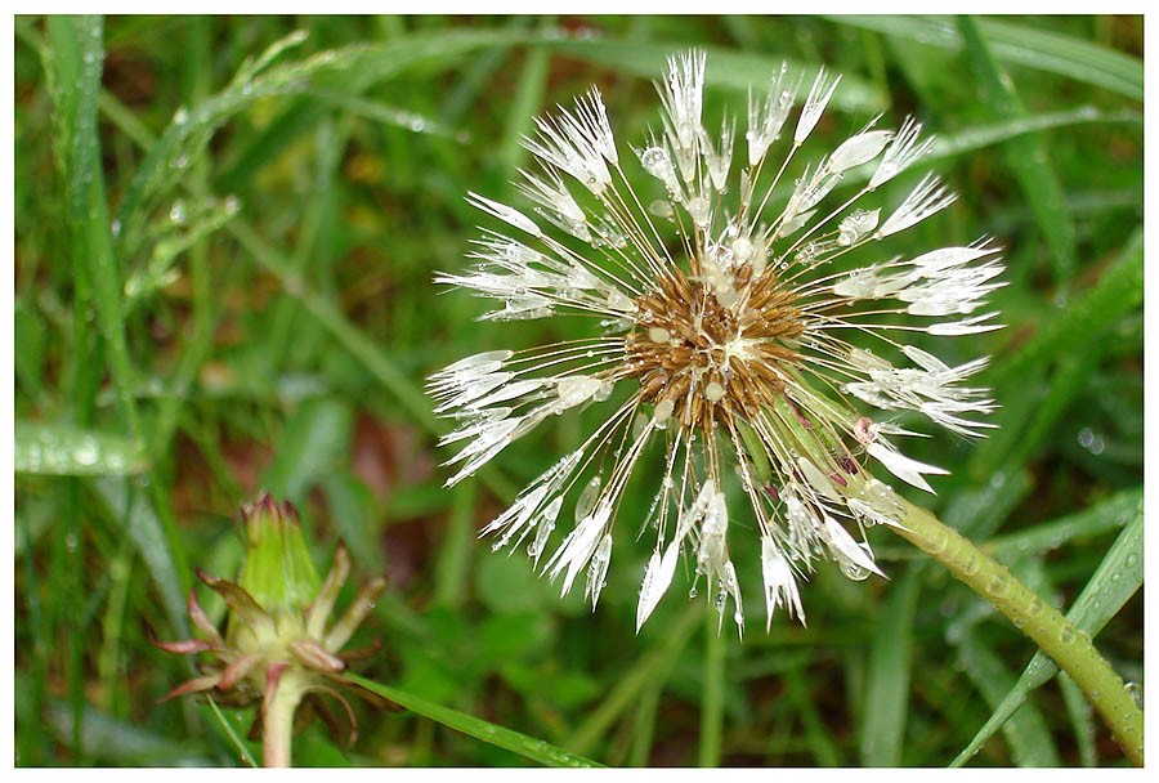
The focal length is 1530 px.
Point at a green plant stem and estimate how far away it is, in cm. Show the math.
Pixel: (1033, 623)
Edge pixels: (904, 502), (1141, 726)
Size in pixels = sqrt((1141 - 904)^2 + (726 - 502)^2) = 326 px
Actual size ≈ 2.3 cm
Depth = focal length * actual size / size in pixels = 1530 * 2.3 / 326 = 10.8 cm
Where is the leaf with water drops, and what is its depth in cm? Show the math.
Pixel: (1083, 620)
Edge pixels: (960, 764), (1142, 506)
Size in pixels = sqrt((1142 - 960)^2 + (764 - 506)^2) = 316 px
Actual size ≈ 2.4 cm
Depth = focal length * actual size / size in pixels = 1530 * 2.4 / 316 = 11.6 cm
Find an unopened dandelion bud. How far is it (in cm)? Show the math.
Pixel: (278, 625)
Edge pixels: (267, 764), (452, 366)
Size in pixels = sqrt((452 - 267)^2 + (764 - 366)^2) = 439 px
Actual size ≈ 3.2 cm
Depth = focal length * actual size / size in pixels = 1530 * 3.2 / 439 = 11.2 cm
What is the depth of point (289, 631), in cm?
11.2
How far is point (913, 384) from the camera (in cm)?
10.4
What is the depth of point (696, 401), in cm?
10.4
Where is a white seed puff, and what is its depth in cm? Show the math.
Pixel: (716, 340)
Edge pixels: (484, 531), (938, 180)
Size in pixels = sqrt((938 - 484)^2 + (531 - 180)^2) = 574 px
Actual size ≈ 4.0 cm
Depth = focal length * actual size / size in pixels = 1530 * 4.0 / 574 = 10.7 cm
